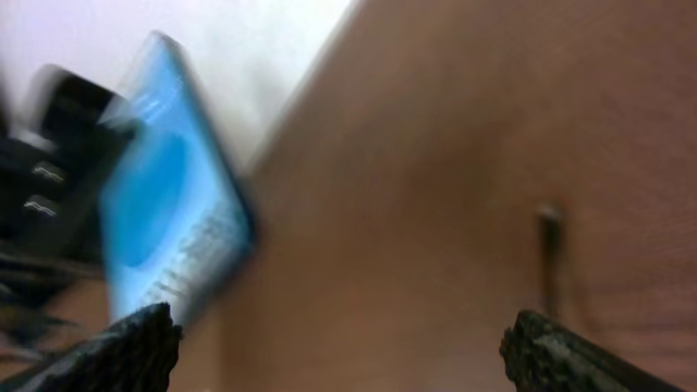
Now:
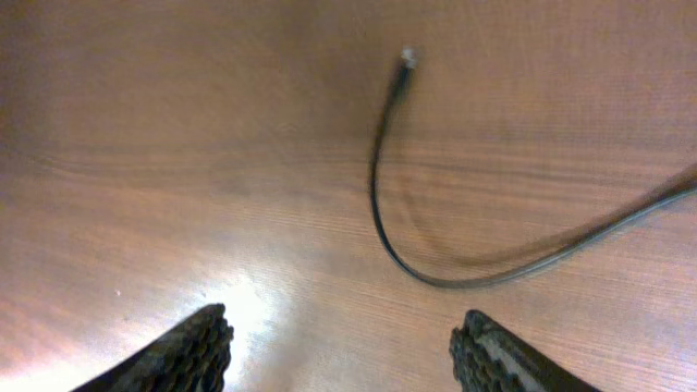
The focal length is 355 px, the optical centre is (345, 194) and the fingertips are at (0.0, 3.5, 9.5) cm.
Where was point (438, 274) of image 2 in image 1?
out of view
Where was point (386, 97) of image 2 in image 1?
[540, 258]
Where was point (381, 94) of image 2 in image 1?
[537, 258]
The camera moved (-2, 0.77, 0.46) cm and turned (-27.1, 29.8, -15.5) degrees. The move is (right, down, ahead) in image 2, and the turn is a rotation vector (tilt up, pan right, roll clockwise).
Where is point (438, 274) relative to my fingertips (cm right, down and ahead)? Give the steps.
Match in image 1: out of view, so can't triangulate
Depth ≈ 21.7 cm
Right of the camera = (x − centre x) × depth ÷ focal length = (438 − 345) × 21.7 ÷ 355 = 5.7 cm
Down from the camera = (y − centre y) × depth ÷ focal length = (274 − 194) × 21.7 ÷ 355 = 4.9 cm
Offset = (right, down, depth) − fingertips = (5.7, 4.9, 21.7) − (0.0, 3.5, 9.5) = (5.7, 1.4, 12.2) cm
Between the fingers? no
